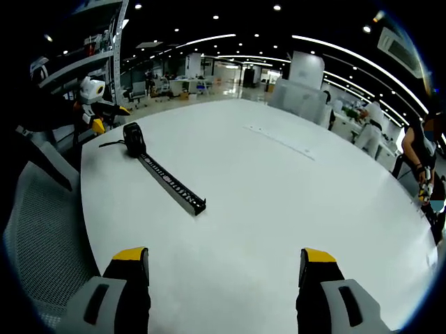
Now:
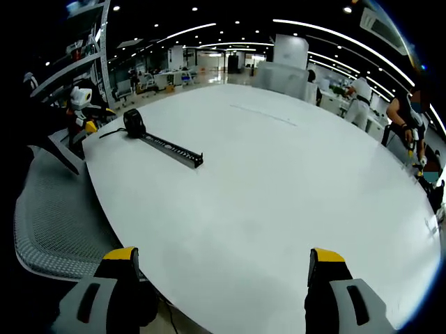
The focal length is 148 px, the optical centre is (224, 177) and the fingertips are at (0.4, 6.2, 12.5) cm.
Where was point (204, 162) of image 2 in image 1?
[206, 208]
